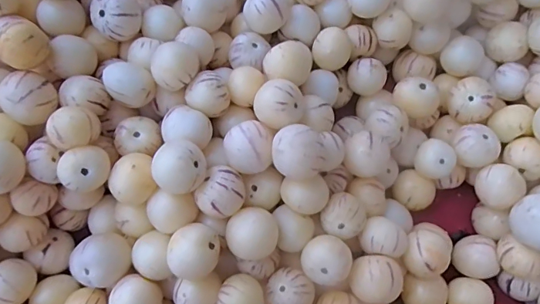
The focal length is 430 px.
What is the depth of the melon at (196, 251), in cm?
41.1
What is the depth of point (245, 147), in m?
0.411
